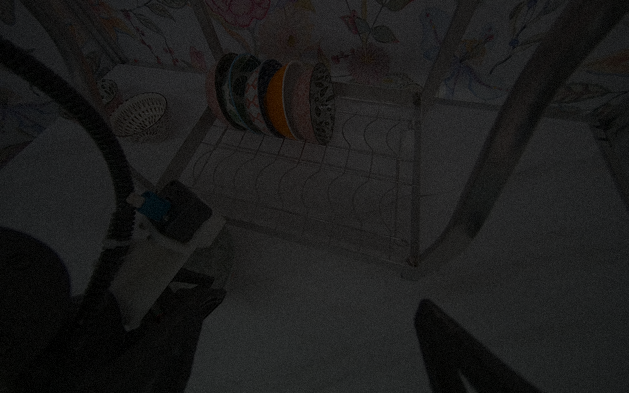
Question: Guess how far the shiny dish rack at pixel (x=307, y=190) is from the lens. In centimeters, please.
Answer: 37.5 centimetres.

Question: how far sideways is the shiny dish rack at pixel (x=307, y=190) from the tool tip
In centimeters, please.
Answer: 0.5 centimetres to the right.

